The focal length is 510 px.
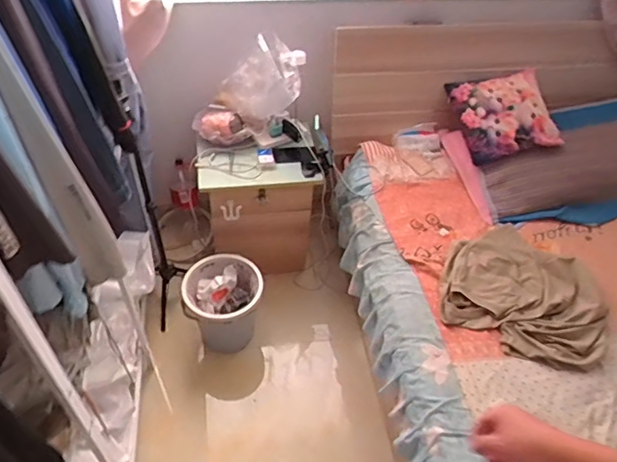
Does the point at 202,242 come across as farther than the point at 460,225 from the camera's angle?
Yes

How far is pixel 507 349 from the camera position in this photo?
1.275 m

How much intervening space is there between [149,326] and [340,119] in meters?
0.989

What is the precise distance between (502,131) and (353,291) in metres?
0.676

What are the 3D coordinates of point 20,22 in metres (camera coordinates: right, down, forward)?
(-0.448, -0.325, 0.799)

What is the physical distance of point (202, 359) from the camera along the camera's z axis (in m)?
1.982

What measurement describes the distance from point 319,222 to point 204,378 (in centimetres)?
75.1

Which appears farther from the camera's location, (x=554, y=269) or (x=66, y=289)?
(x=554, y=269)

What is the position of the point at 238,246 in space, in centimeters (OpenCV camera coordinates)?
(-25.5, 5.5, 186.2)

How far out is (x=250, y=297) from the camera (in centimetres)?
168.3

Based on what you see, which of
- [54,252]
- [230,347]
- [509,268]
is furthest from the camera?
[230,347]

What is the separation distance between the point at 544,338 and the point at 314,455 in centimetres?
70.3

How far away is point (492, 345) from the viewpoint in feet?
4.228

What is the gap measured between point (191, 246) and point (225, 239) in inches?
12.97

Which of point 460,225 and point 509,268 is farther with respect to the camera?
point 460,225

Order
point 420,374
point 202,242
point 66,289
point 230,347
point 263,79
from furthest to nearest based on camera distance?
point 202,242 → point 230,347 → point 263,79 → point 420,374 → point 66,289

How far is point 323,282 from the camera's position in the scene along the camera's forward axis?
200.1 centimetres

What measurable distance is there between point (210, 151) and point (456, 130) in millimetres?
811

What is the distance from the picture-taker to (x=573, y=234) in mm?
1563

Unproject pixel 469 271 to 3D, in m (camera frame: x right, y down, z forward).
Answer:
(0.445, 0.112, 1.418)

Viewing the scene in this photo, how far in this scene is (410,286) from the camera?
142.2 cm

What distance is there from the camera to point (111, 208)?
108.9 cm

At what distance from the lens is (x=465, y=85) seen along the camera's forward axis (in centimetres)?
157.8
